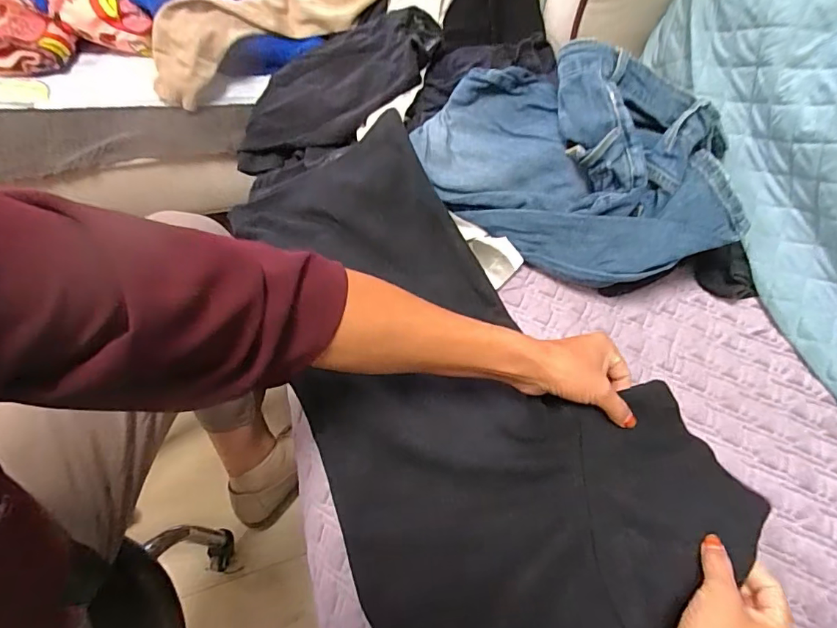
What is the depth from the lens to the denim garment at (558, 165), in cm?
52.8
